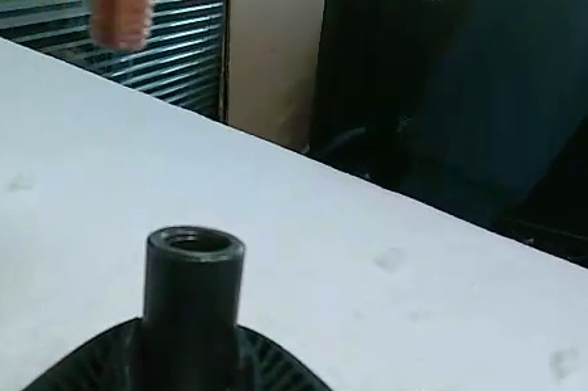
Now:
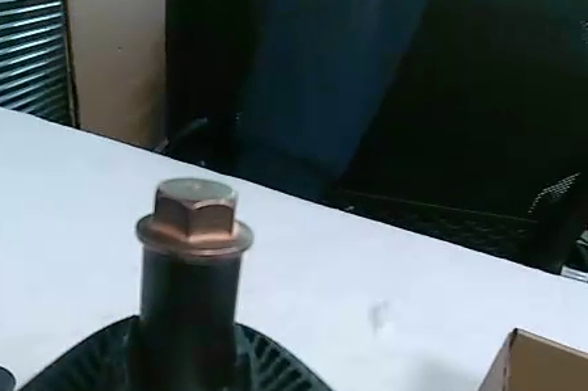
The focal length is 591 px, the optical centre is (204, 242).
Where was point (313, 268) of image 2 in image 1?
[487, 301]
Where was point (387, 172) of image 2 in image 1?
[568, 203]
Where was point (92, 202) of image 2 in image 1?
[254, 206]
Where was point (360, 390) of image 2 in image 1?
out of view
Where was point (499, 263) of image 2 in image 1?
out of view
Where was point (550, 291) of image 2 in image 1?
out of view
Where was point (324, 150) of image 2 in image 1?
[504, 173]
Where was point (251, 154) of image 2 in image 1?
[418, 170]
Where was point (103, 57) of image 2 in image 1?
[256, 59]
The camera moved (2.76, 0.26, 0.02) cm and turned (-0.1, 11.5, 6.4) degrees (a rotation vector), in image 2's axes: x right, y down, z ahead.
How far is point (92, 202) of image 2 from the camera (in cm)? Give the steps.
Match in image 1: (254, 206)
Lens distortion: small
Corrected for the turn = (254, 206) rotated by (0.1, -11.5, -6.4) degrees = (131, 206)
Parallax in x = 131 - 92 = 39 px
Pixels from centre = 131 - 204 = -73 px
Depth = (focal length · move right - pixels from centre · move ahead) / parallax = (591 · 2.76 - (-73) · 0.02) / 39 = (1631.16 - (-1.46)) / 39 = 1632.62 / 39 = 41.9 cm
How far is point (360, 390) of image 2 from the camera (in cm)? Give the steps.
Match in image 1: out of view, so can't triangulate
Depth by eye ≈ 29.2 cm
